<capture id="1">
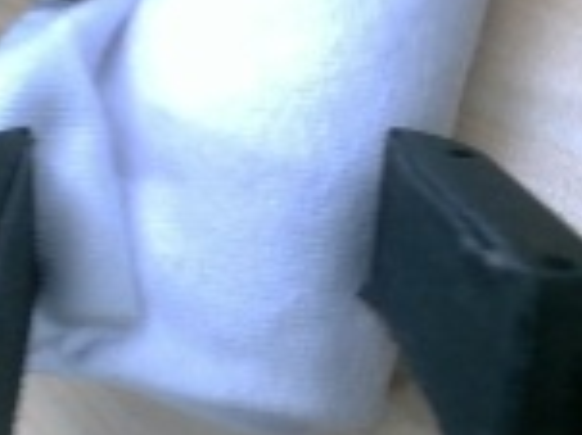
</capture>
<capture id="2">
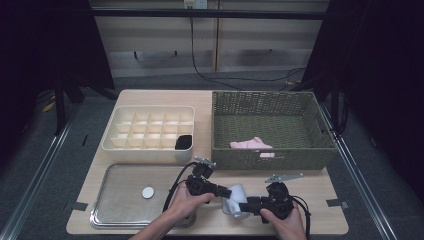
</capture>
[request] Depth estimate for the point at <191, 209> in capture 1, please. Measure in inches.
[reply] 5 inches
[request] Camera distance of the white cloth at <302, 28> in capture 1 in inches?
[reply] 4 inches
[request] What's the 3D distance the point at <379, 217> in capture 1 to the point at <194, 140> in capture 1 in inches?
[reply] 1 inch
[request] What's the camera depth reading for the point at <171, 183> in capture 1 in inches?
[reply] 5 inches
